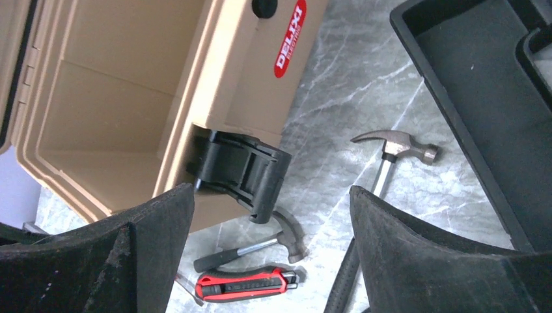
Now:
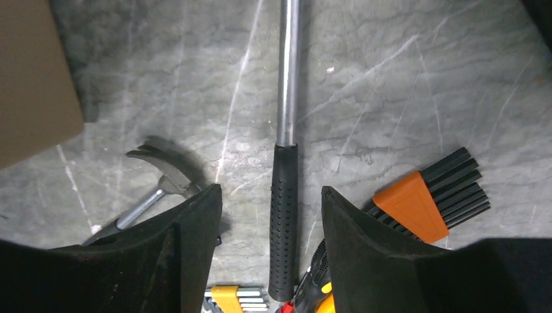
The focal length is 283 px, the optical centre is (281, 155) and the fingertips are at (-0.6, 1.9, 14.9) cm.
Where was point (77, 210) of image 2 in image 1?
[214, 233]
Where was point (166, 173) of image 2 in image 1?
[284, 230]
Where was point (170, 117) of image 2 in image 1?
[297, 201]
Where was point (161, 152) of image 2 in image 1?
[284, 217]
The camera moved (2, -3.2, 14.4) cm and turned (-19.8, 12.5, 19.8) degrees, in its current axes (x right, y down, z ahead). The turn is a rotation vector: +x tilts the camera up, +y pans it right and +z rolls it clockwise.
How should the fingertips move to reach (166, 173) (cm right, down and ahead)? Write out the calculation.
Same point in image 1: (284, 230)
Lens distortion: small
With the camera's turn undone = (284, 230) rotated by (19.8, -12.5, -19.8) degrees = (231, 138)
Disparity in x = 231 - 166 = 65 px
Pixels from centre = 231 - 281 = -50 px
Depth = (focal length * move right - pixels from centre * move ahead) / disparity = (283 * 2 - (-50) * 14.4) / 65 = (566 - (-720)) / 65 = 1286 / 65 = 19.8 cm
Right of the camera = (x - centre x) * depth / focal length = (166 - 281) * 19.8 / 283 = -8.0 cm
Down from the camera = (y - centre y) * depth / focal length = (173 - 155) * 19.8 / 283 = 1.3 cm
From the fingertips = (right, down, depth) - fingertips = (-8.0, 1.3, 19.8) - (-0.6, 1.9, 14.9) = (-7.4, -0.6, 4.9) cm
Would closing now pinch that exact spot? no
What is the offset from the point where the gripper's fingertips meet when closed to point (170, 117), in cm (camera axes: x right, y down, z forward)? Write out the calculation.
Same point in image 1: (297, 201)
Lens distortion: small
With the camera's turn undone = (297, 201) rotated by (19.8, -12.5, -19.8) degrees = (233, 106)
Disparity in x = 233 - 170 = 63 px
Pixels from centre = 233 - 281 = -48 px
Depth = (focal length * move right - pixels from centre * move ahead) / disparity = (283 * 2 - (-48) * 14.4) / 63 = (566 - (-691.2)) / 63 = 1257.2 / 63 = 20.0 cm
Right of the camera = (x - centre x) * depth / focal length = (170 - 281) * 20.0 / 283 = -7.8 cm
Down from the camera = (y - centre y) * depth / focal length = (117 - 155) * 20.0 / 283 = -2.7 cm
From the fingertips = (right, down, depth) - fingertips = (-7.8, -2.7, 20.0) - (-0.6, 1.9, 14.9) = (-7.2, -4.6, 5.1) cm
Would closing now pinch that exact spot? no
